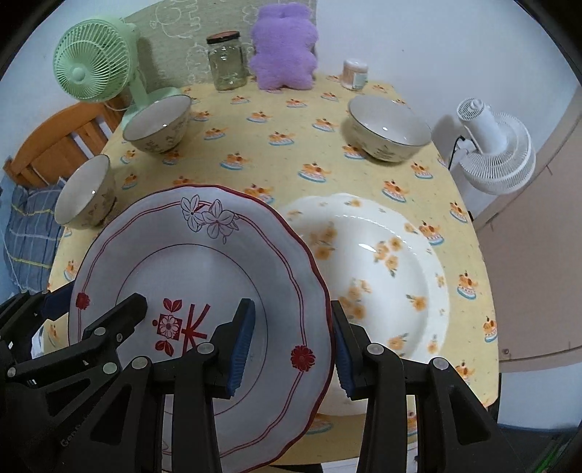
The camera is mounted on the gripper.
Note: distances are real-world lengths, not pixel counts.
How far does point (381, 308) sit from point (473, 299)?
15.2 centimeters
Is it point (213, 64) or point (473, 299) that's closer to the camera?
point (473, 299)
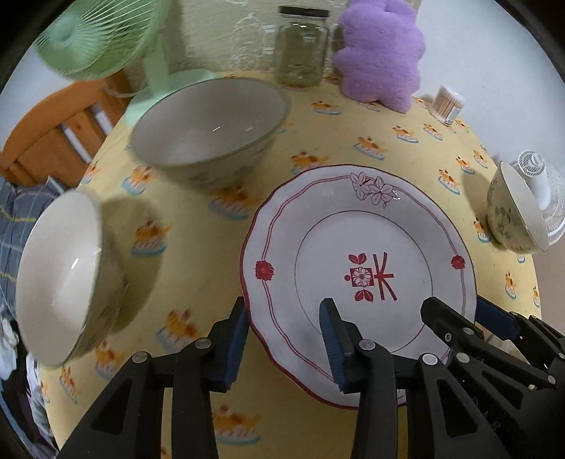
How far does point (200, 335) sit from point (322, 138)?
22.4 centimeters
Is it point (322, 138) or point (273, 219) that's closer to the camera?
point (273, 219)
